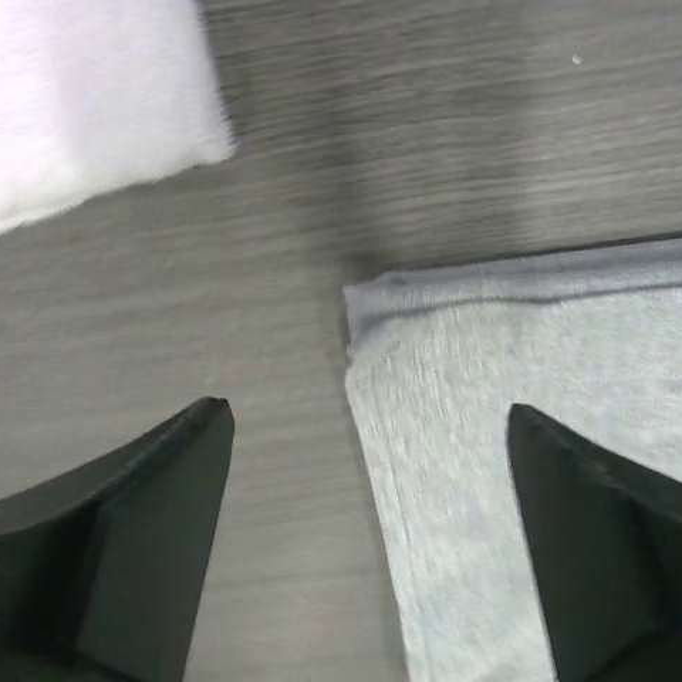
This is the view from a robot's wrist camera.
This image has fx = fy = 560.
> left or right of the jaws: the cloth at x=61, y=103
left
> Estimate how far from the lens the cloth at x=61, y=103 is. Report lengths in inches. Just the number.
6
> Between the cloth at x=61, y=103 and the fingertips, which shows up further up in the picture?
the cloth at x=61, y=103
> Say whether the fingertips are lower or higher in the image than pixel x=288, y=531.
higher
